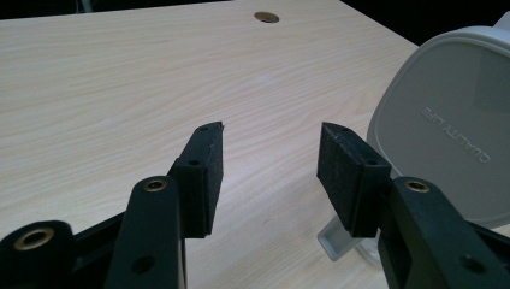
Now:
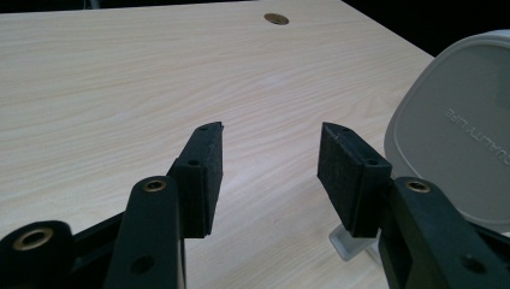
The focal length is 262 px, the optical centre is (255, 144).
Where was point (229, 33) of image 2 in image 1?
[218, 33]
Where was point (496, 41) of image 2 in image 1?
[467, 39]
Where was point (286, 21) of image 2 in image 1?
[277, 18]
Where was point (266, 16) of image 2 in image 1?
[256, 14]
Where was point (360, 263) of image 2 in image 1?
[349, 262]
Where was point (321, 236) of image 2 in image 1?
[311, 236]
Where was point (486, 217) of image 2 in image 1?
[465, 215]
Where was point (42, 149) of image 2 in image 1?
[29, 158]
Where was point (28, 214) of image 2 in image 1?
[14, 224]
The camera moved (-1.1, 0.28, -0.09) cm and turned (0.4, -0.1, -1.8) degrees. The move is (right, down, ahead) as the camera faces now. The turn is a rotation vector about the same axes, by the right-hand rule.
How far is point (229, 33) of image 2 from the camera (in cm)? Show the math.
Same point in image 1: (218, 33)
Lens distortion: small
Without the rotation = (218, 33) rotated by (-0.4, 0.1, 1.8) degrees = (222, 34)
Shift in x = 222 - 229 = -7 px, too small to triangulate
Estimated depth ≈ 43.1 cm
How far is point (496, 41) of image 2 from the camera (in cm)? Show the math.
Same point in image 1: (467, 39)
Lens distortion: small
Without the rotation = (467, 39) rotated by (-0.4, 0.1, 1.8) degrees = (470, 48)
Shift in x = 470 - 496 = -26 px
Pixels from centre = 470 - 255 = 215 px
Depth = (focal length × move right - pixels from centre × move ahead) / shift = (262 × (-1.1) - 215 × (-0.09)) / (-26) = (-288.2 - (-19.35)) / (-26) = -268.85 / (-26) = 10.3 cm
